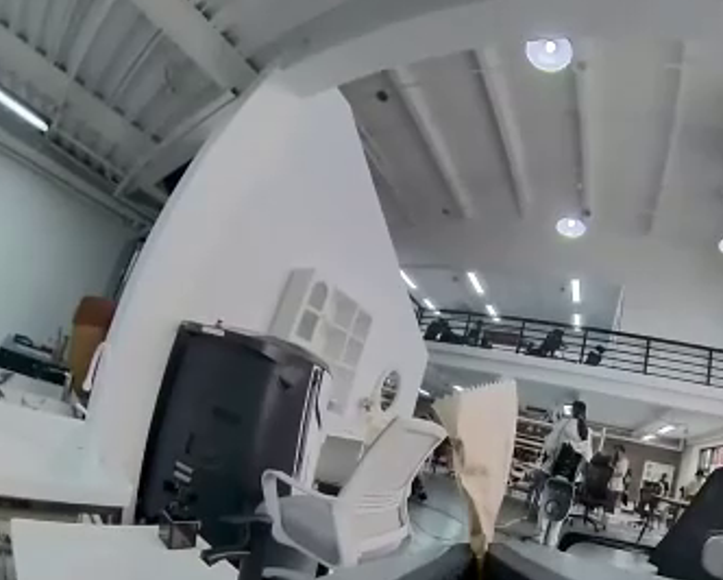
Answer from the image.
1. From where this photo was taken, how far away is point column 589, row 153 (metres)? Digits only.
4.77
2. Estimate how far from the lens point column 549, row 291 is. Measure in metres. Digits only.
6.68
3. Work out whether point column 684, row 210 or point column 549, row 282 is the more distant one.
point column 549, row 282
